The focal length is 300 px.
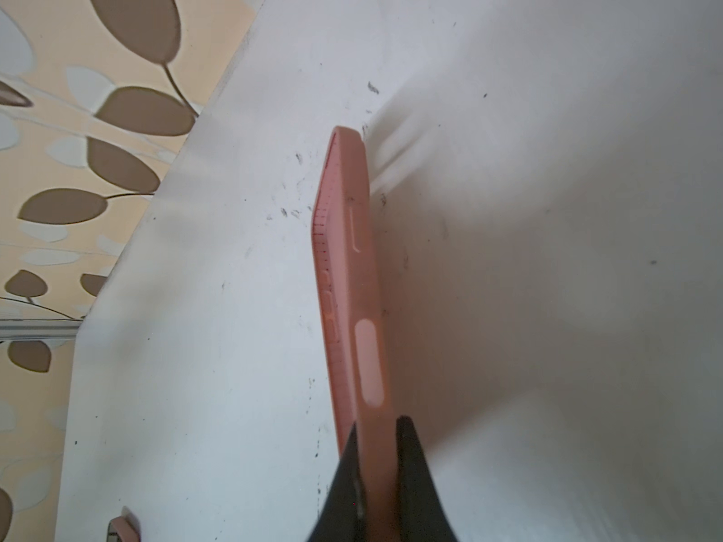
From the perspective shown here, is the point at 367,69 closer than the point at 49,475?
Yes

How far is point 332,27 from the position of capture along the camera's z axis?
212 millimetres

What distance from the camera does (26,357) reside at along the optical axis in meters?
0.73

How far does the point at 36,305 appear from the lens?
2.266 ft

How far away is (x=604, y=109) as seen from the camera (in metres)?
0.10

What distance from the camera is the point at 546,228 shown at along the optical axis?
4.13 inches

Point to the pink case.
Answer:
(354, 263)

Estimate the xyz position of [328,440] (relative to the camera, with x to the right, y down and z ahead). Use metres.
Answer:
(-0.017, 0.084, 0.164)

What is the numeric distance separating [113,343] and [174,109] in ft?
1.14

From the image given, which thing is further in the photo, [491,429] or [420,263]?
[420,263]

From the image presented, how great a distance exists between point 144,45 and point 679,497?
49.4 cm

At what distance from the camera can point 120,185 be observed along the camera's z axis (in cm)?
47.9

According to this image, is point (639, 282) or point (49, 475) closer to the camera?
point (639, 282)

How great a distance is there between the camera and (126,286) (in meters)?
0.50

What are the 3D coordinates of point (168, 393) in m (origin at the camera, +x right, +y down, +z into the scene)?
(-0.191, 0.114, 0.320)

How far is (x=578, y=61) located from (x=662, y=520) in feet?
0.45

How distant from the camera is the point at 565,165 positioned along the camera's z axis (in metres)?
0.10

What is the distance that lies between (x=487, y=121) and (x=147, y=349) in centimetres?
42.8
